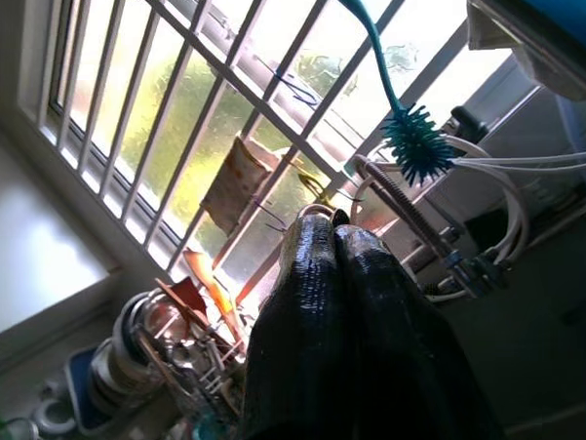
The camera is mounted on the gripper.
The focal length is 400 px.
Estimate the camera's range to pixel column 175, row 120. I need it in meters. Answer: It's about 0.941 meters away.
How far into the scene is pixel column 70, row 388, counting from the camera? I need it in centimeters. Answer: About 107.7 centimeters from the camera.
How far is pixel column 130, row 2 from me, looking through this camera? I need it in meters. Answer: I'd say 0.871 meters.
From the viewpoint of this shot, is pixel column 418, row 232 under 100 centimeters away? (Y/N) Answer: Y
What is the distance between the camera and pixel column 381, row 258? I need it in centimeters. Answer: Maybe 7.5 centimeters.
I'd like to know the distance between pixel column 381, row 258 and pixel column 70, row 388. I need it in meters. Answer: ~1.286 meters
